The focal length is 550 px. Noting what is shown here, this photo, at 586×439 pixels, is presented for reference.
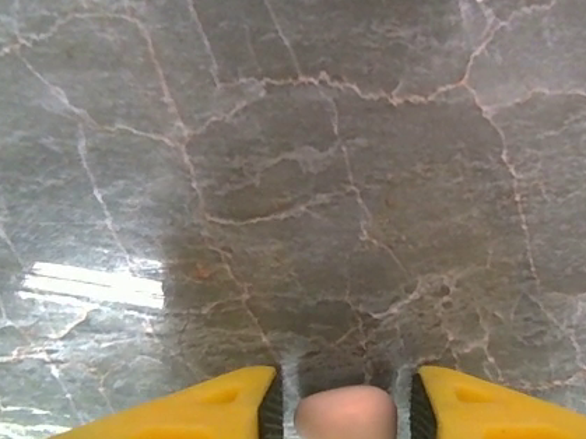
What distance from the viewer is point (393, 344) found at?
91 mm

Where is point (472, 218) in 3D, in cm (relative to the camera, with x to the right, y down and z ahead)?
(2.7, 0.0, 8.0)

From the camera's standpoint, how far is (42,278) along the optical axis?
0.090m

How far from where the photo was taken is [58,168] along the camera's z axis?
0.269ft

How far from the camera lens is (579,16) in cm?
6.7

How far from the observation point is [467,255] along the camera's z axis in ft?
0.272

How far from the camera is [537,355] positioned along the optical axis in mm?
90

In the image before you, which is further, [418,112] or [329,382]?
[329,382]

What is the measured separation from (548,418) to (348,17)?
0.193ft

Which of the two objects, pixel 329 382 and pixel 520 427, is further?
pixel 329 382

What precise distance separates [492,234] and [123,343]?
0.062m

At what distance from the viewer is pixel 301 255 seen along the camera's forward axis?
8.5 cm

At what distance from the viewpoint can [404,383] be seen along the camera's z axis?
0.094 metres

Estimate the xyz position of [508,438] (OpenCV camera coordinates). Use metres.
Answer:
(0.028, 0.028, 0.069)

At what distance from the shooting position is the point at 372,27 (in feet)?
0.231

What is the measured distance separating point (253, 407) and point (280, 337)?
17mm

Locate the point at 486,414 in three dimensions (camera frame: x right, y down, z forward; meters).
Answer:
(0.026, 0.026, 0.072)

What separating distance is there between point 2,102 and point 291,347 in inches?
2.22

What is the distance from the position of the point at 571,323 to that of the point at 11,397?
9.5cm
